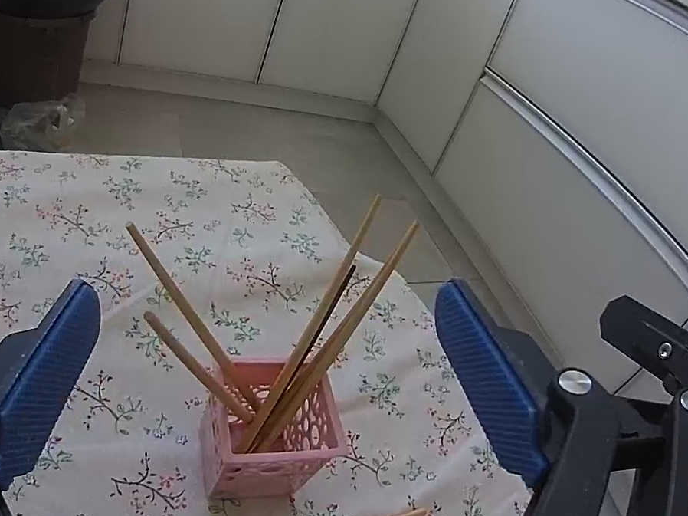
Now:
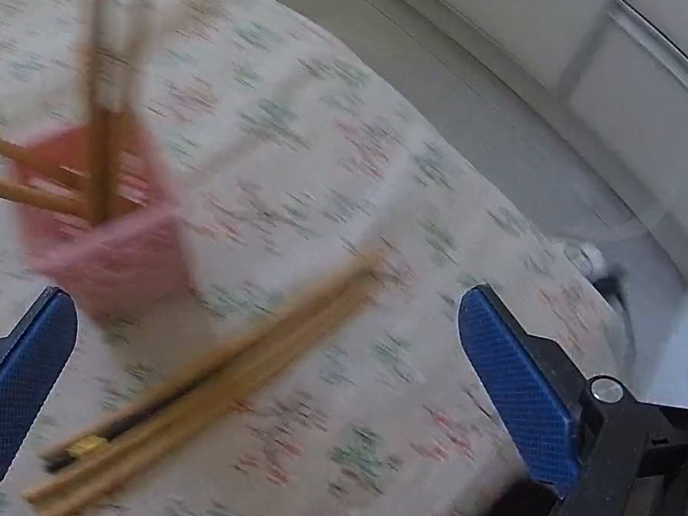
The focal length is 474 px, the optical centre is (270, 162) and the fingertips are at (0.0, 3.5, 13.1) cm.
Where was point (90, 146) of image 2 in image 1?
[280, 381]
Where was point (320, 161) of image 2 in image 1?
[407, 431]
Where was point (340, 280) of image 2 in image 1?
out of view
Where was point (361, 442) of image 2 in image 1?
out of view
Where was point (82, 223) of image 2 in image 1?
[244, 428]
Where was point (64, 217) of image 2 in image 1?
[236, 420]
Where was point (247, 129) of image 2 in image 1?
[362, 389]
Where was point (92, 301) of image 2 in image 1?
[218, 482]
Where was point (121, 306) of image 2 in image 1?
[237, 492]
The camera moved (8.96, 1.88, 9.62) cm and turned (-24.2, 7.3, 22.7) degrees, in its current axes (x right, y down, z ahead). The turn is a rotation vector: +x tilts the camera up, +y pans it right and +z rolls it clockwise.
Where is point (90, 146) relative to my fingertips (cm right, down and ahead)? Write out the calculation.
Same point in image 1: (280, 381)
Lens distortion: too large to triangulate
Estimated depth: about 22.6 cm
Right of the camera: about -9.0 cm
Down from the camera: about -0.8 cm
Offset = (right, down, depth) - fingertips = (-9.0, -0.8, 22.6) - (0.0, 3.5, 13.1) = (-9.0, -4.3, 9.5) cm
Between the fingers? no
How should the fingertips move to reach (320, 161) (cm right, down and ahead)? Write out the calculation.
Same point in image 1: (407, 431)
Lens distortion: too large to triangulate
Estimated depth: about 34.5 cm
Right of the camera = (x - centre x) * depth / focal length = (320 - 270) * 34.5 / 474 = 3.6 cm
Down from the camera = (y - centre y) * depth / focal length = (161 - 162) * 34.5 / 474 = -0.1 cm
Offset = (right, down, depth) - fingertips = (3.6, -0.1, 34.5) - (0.0, 3.5, 13.1) = (3.6, -3.6, 21.4) cm
Between the fingers? no
